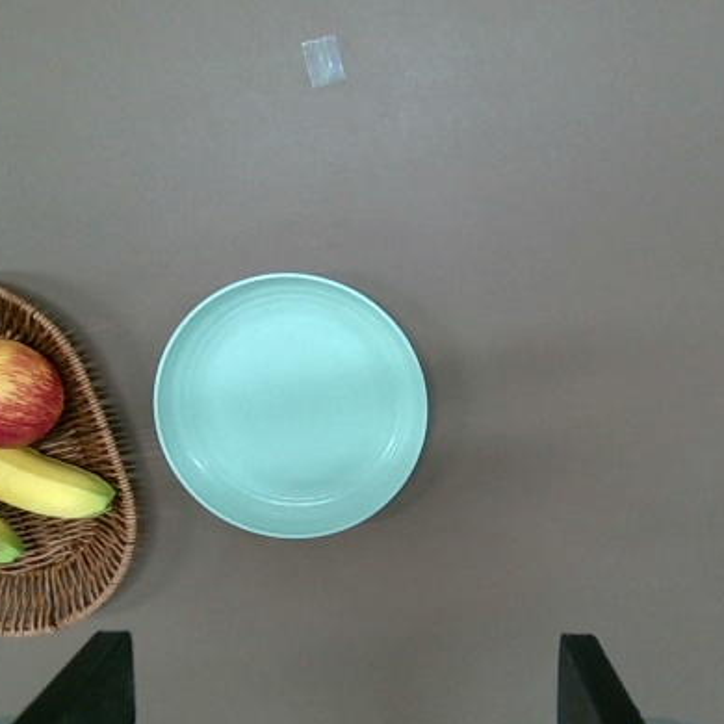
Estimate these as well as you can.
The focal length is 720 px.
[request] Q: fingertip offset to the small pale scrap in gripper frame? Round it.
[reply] left 4 cm, then up 25 cm, then forward 35 cm
